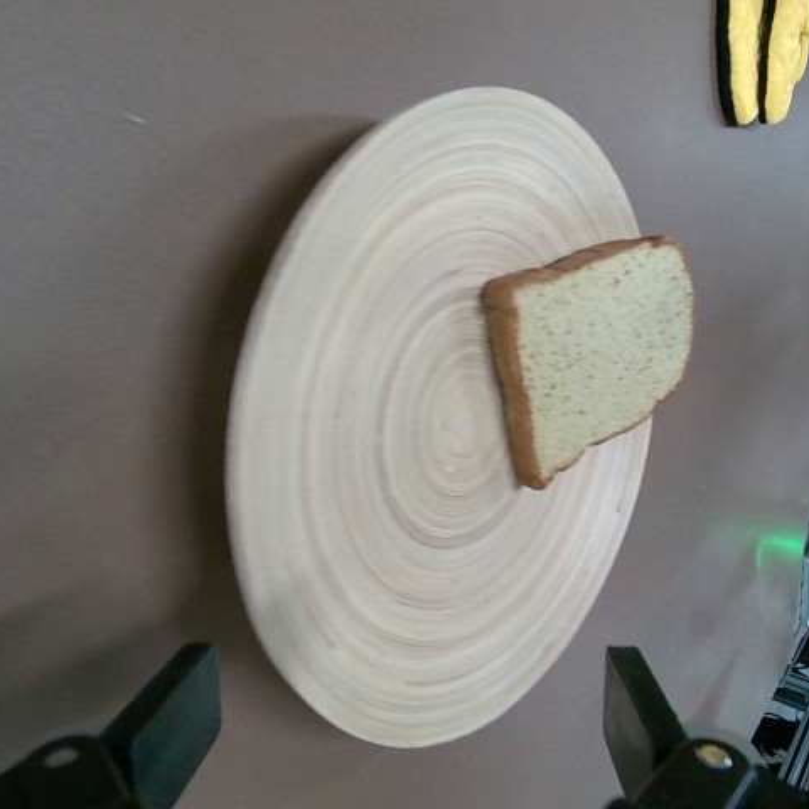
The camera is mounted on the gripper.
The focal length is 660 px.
Fingertips to the bread at 590,329: how far?
=> Approximately 22.7 centimetres.
Which way, up or down in its own camera frame, should the end effector shift to point directly at the brown crust at 501,290?
=> Up from the camera's view.
Left or right of the gripper: the brown crust at 501,290?
=> Right for the brown crust at 501,290.
Compute the depth of the plate at 418,585 in camera coordinates.
=> Maybe 30.7 centimetres.
Report the distance the brown crust at 501,290 lies ahead of the fingertips along the gripper's heading.
=> Around 15.7 centimetres forward.
